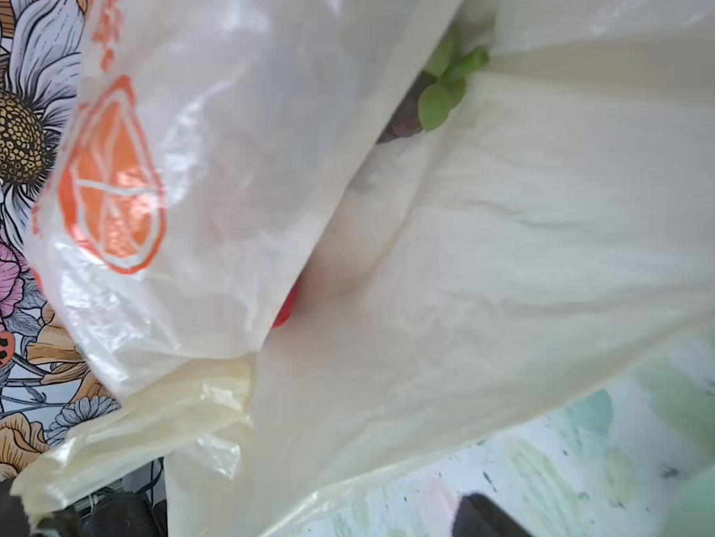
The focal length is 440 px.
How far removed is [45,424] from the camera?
571mm

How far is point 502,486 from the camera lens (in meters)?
0.25

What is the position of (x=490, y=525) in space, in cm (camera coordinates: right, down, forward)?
(2.3, 4.4, 9.0)

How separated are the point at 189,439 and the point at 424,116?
0.548ft

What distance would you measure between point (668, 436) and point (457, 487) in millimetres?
102

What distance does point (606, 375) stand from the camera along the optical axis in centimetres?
20.8

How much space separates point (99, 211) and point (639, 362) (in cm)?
20.2

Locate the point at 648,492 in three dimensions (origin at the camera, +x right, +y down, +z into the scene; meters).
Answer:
(0.109, 0.083, 0.210)

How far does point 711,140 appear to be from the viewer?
0.602 feet

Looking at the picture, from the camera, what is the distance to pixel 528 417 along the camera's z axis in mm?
216

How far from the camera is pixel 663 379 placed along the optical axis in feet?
0.66

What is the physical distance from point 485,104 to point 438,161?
32 mm

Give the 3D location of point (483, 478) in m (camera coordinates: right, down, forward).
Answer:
(0.061, 0.103, 0.255)

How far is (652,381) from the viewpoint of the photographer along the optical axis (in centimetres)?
20.4

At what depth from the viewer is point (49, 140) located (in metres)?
0.46

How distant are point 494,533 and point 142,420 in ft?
0.46

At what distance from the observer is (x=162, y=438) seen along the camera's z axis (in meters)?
0.17
